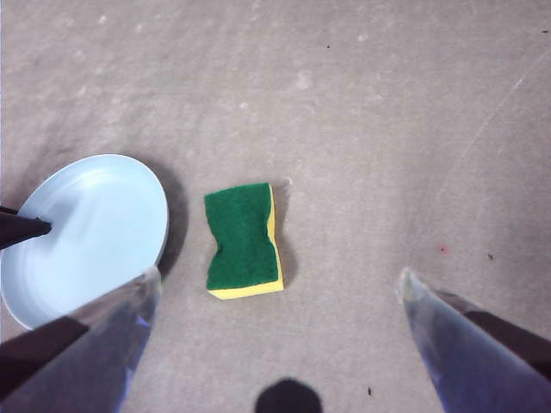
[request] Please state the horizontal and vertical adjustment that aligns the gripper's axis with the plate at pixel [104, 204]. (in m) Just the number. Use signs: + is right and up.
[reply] (-0.202, -0.088)
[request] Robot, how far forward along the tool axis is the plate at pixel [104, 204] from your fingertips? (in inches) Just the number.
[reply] 11.8
